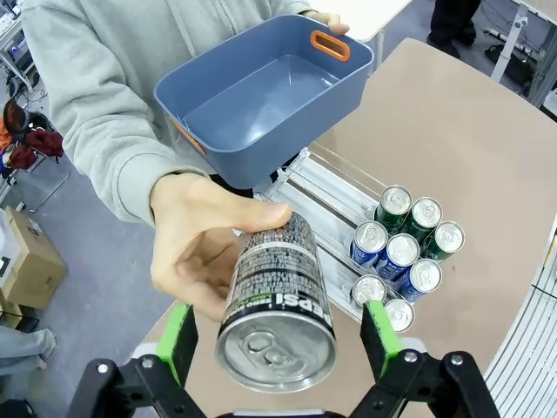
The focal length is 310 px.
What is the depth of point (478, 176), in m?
0.609
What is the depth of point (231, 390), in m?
0.534
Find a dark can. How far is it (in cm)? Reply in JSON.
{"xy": [277, 341], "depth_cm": 11.7}
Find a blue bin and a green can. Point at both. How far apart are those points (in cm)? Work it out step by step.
Blue bin: at (250, 102), depth ≈ 47.2 cm
Green can: at (395, 202), depth ≈ 47.7 cm
Gap in the image plane ≈ 27.9 cm
Depth gap = 47.7 - 47.2 = 0.5 cm
Total distance = sqrt(gap in the image plane^2 + depth gap^2) = sqrt(27.9^2 + 0.5^2) = 27.9 cm
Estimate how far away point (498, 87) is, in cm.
69.0
